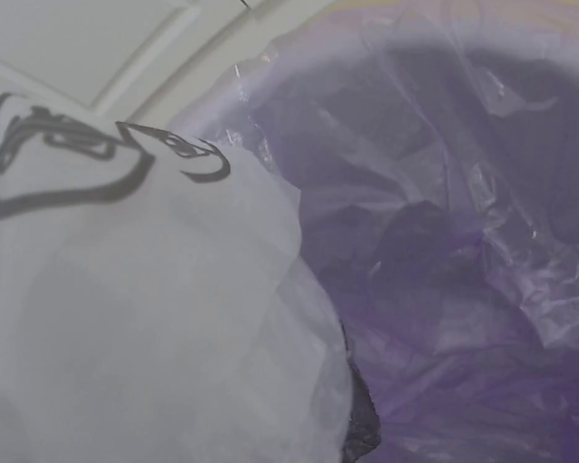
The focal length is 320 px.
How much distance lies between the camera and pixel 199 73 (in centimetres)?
53.3

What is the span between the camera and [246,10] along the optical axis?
0.451 metres

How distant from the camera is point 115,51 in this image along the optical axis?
43.6cm

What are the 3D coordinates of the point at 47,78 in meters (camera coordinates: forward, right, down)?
(0.424, -0.400, -0.276)

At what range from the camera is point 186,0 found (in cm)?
40.4

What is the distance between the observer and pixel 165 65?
489mm

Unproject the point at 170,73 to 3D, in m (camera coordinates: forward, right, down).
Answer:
(0.506, -0.198, -0.282)

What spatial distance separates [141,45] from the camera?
44.3 centimetres

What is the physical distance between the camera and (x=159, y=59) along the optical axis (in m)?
0.476

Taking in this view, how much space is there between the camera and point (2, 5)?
0.960 ft

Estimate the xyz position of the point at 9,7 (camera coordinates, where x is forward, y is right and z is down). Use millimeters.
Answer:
(301, -387, -344)

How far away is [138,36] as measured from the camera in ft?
1.404
